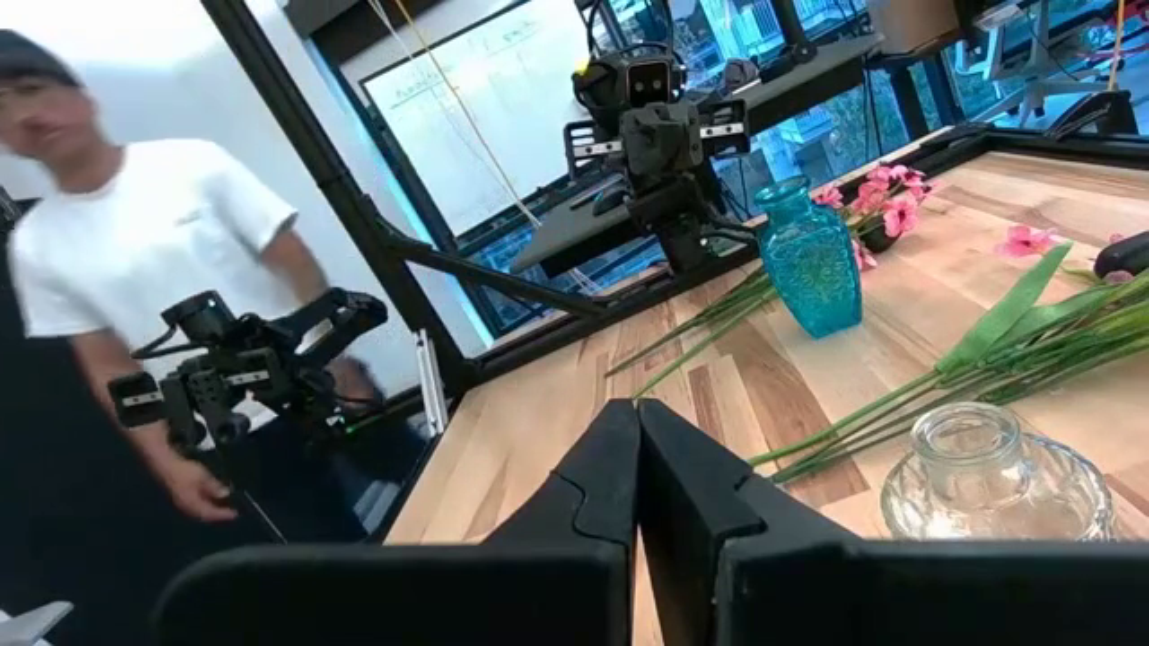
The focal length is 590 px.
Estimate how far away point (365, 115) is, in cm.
301.0
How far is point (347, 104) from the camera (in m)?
3.399
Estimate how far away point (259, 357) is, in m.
0.789
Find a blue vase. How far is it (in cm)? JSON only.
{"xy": [803, 239], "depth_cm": 44.6}
